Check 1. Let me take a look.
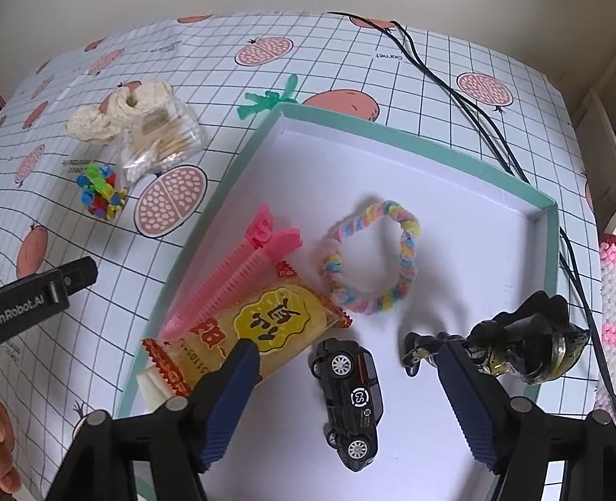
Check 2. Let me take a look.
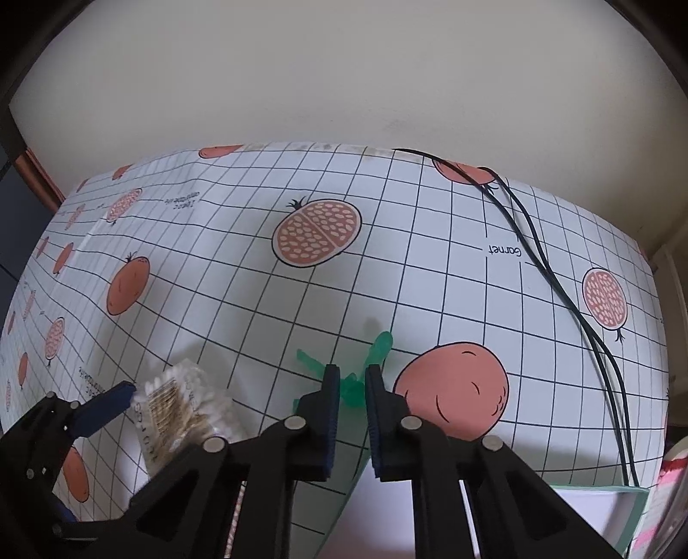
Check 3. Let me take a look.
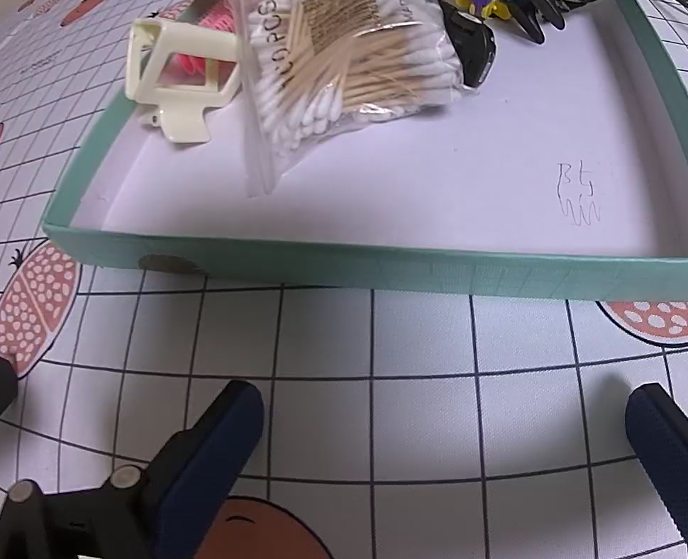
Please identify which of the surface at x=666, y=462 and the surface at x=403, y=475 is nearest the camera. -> The surface at x=666, y=462
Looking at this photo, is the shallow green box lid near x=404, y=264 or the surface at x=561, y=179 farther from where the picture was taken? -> The surface at x=561, y=179
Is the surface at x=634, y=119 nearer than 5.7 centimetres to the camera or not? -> No
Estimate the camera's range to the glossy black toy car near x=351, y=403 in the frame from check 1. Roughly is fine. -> Approx. 13 centimetres
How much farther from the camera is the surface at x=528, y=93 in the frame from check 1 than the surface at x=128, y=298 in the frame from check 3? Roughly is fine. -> 11 centimetres
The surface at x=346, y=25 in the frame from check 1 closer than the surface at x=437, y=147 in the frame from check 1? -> No
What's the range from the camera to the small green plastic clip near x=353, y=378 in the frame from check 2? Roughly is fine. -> Approx. 13 centimetres
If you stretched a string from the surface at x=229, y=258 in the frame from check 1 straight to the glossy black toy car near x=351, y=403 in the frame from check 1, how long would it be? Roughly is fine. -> Approx. 10 centimetres
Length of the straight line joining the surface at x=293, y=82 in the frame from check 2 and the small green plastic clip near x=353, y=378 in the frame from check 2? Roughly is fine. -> Approx. 29 centimetres
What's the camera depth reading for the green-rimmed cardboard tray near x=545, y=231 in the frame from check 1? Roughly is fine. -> Approx. 17 centimetres
